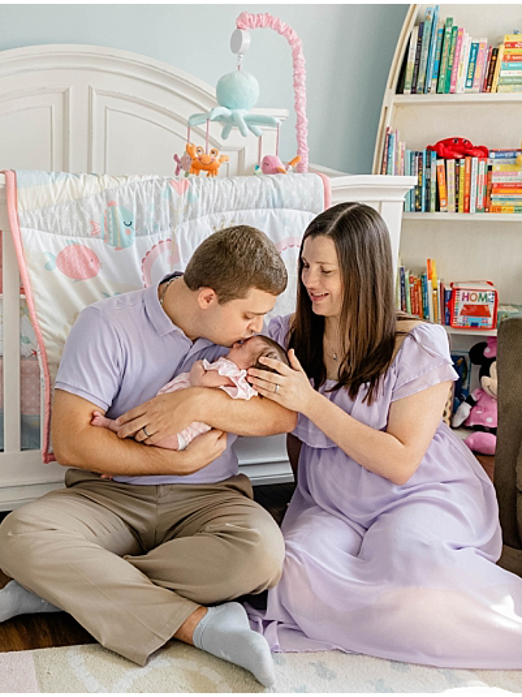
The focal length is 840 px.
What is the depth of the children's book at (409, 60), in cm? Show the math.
Edges: (414, 25), (407, 94)
Physical size ≈ 22.6 cm
Size in the image = √((414 - 407)² + (94 - 25)²) = 69 px
Depth = focal length · physical size / size in the image = 840 · 22.6 / 69 = 275.1 cm
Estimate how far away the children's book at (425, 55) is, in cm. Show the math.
Edges: (430, 7), (420, 93)
Physical size ≈ 28.3 cm
Size in the image = √((430 - 420)² + (93 - 7)²) = 87 px
Depth = focal length · physical size / size in the image = 840 · 28.3 / 87 = 273.2 cm
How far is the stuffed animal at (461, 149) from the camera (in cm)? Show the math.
Edges: (426, 148), (487, 148)
Physical size ≈ 20.6 cm
Size in the image = 487 - 426 = 61 px
Depth = focal length · physical size / size in the image = 840 · 20.6 / 61 = 283.7 cm
